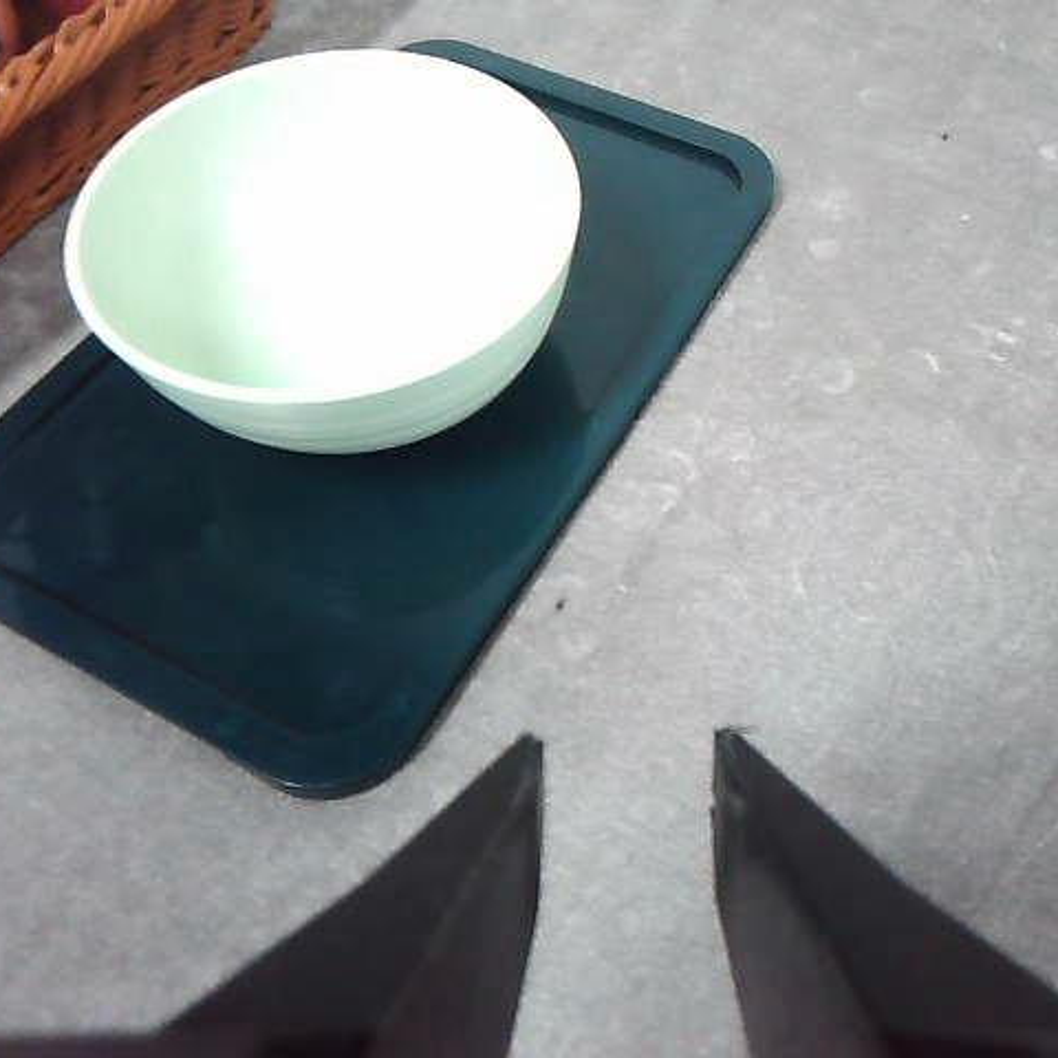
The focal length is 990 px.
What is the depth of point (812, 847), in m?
0.093
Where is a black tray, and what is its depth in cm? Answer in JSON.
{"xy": [344, 620], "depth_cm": 26.7}
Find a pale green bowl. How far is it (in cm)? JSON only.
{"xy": [322, 221], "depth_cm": 31.3}
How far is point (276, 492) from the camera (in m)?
0.289
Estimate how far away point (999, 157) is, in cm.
36.9
